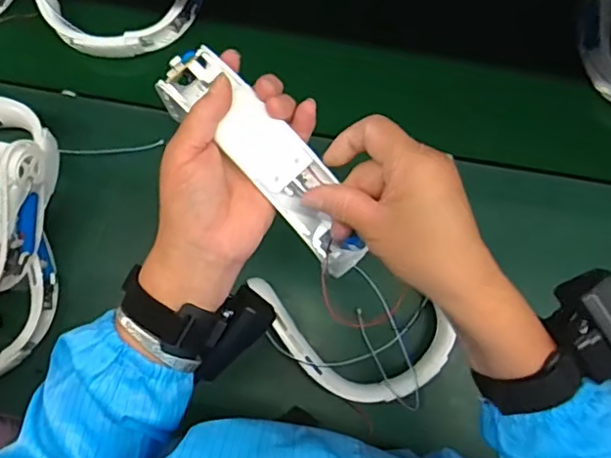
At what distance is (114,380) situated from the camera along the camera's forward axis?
372 mm

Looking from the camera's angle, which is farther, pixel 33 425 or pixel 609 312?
pixel 33 425

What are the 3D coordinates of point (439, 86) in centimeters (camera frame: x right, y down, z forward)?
(20.1, -21.5, 86.2)

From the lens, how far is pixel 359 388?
669 millimetres

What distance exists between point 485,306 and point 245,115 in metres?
0.190

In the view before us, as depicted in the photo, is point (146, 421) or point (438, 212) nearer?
point (438, 212)

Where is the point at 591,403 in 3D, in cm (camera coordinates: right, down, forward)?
(17.1, 10.5, 35.3)

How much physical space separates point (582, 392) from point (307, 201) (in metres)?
0.203

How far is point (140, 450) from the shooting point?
0.393 metres

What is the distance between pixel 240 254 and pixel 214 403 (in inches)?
14.09

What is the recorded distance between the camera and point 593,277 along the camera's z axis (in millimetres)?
358

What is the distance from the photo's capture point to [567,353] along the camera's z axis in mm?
345

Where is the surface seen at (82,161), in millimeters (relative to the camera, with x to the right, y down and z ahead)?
(-276, -84, 702)

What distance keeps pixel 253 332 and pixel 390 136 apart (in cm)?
18.5

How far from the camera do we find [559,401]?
0.350 metres

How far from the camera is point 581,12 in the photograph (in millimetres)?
784

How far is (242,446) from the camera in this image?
36.1 cm

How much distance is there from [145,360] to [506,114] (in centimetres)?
63.0

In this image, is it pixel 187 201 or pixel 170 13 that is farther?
pixel 170 13

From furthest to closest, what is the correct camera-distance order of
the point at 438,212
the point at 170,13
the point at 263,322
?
the point at 170,13, the point at 263,322, the point at 438,212

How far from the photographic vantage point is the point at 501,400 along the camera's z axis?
364 mm

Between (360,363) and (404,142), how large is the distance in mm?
389

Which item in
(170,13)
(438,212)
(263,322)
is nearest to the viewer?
(438,212)
